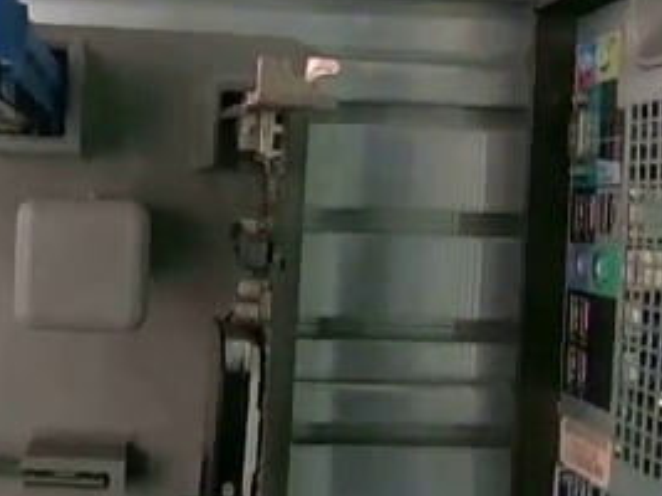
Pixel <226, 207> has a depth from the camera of 0.35 meters.
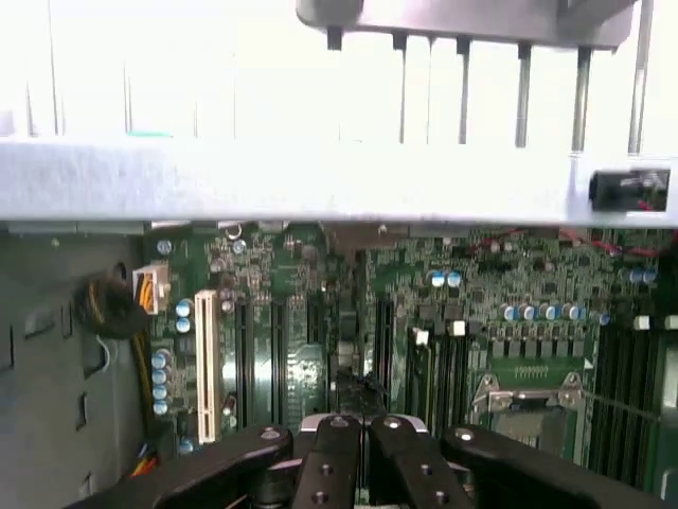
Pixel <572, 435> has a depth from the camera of 0.27 meters.
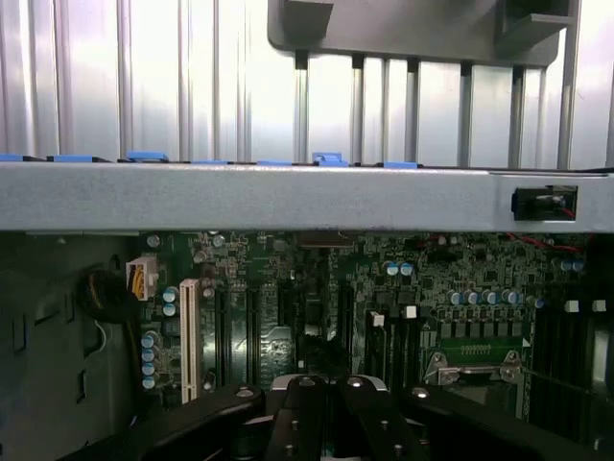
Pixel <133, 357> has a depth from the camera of 0.24 meters.
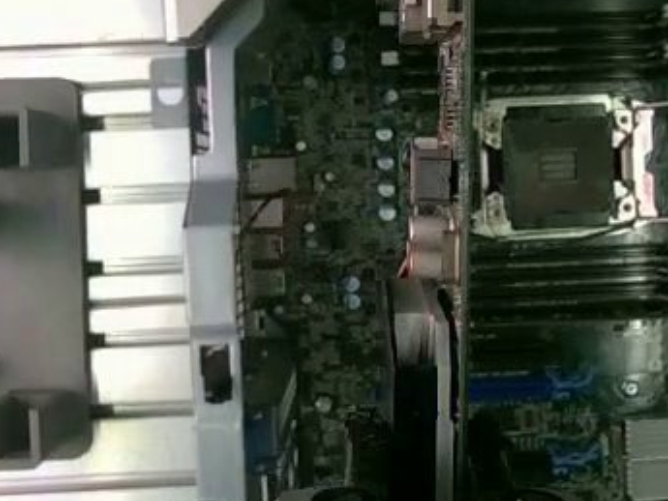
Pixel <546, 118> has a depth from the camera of 0.39 meters.
